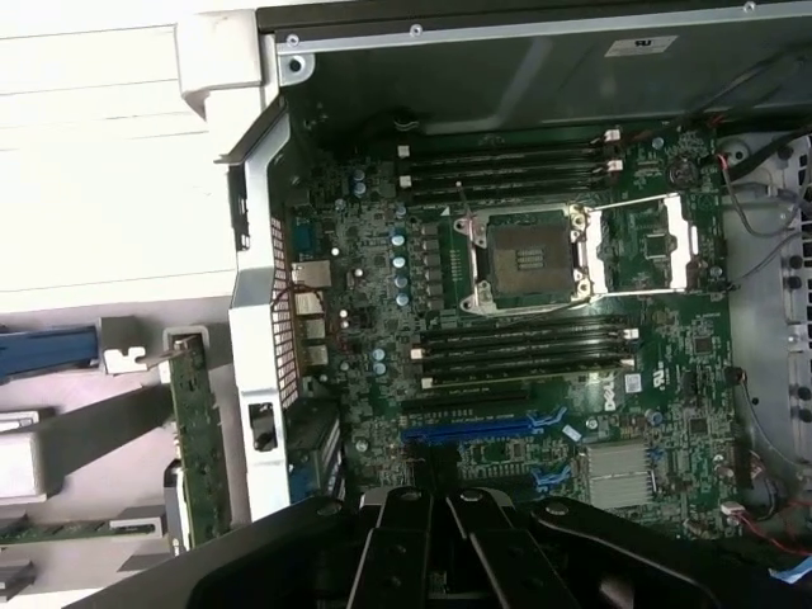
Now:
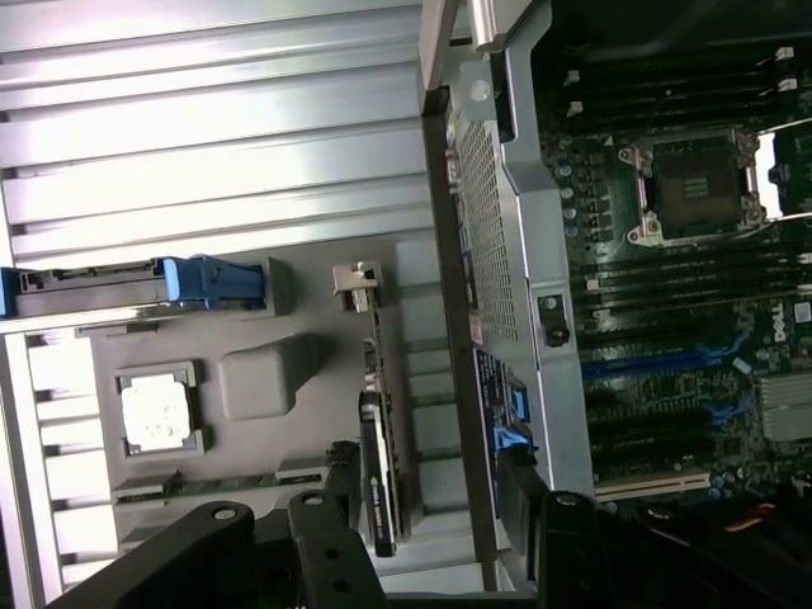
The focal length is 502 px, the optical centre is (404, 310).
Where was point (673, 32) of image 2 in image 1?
[500, 112]
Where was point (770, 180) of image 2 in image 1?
[598, 256]
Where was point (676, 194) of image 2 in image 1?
[510, 265]
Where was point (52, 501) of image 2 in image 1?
out of view
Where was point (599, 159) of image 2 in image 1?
[432, 229]
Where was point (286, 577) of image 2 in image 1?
on the gripper
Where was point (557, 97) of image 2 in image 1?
[395, 167]
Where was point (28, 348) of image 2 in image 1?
out of view
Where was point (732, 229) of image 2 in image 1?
[566, 300]
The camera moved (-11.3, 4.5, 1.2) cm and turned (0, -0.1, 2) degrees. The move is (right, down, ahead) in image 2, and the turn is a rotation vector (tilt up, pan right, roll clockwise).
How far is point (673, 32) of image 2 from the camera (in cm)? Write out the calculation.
Same point in image 1: (500, 112)
Lens distortion: small
With the camera's turn undone = (500, 112) rotated by (0, 0.1, -2) degrees = (494, 109)
Parallax in x = 494 - 673 = -179 px
Pixels from centre = 494 - 404 = 90 px
Depth = (focal length · move right - pixels from centre · move ahead) / parallax = (502 · (-11.3) - 90 · 1.2) / (-179) = (-5672.6 - 108) / (-179) = -5780.6 / (-179) = 32.3 cm
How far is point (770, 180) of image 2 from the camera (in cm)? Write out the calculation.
Same point in image 1: (598, 256)
Lens distortion: small
With the camera's turn undone = (598, 256) rotated by (0, 0.1, -2) degrees = (597, 249)
Parallax in x = 597 - 770 = -173 px
Pixels from centre = 597 - 404 = 193 px
Depth = (focal length · move right - pixels from centre · move ahead) / parallax = (502 · (-11.3) - 193 · 1.2) / (-173) = (-5672.6 - 231.6) / (-173) = -5904.2 / (-173) = 34.1 cm
